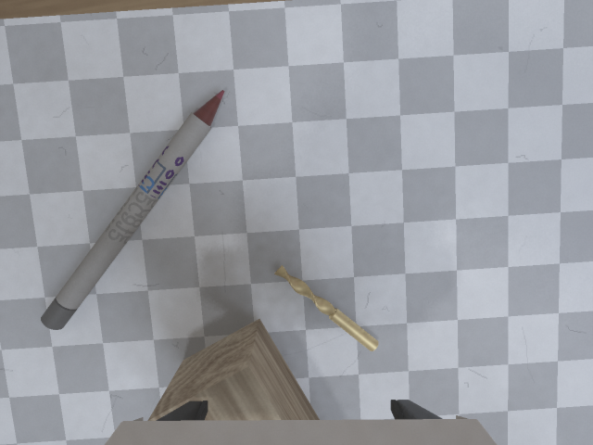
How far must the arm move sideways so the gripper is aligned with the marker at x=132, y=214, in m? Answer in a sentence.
The sideways correction needed to align the end effector with the marker at x=132, y=214 is 0.079 metres left.

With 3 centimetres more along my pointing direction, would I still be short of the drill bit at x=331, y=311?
yes

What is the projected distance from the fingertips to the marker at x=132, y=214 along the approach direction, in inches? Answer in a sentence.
Looking down the gripper's axis, the fingertips are behind the marker at x=132, y=214 by 1.7 inches.

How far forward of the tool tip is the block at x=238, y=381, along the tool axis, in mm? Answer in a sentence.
Only counting the approach direction, the block at x=238, y=381 is forward of the fingertip plane by 6 millimetres.

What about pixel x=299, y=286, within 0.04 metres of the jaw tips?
no

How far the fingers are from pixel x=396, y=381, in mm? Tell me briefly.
Straight-line range from the fingertips to pixel x=396, y=381: 82 millimetres.

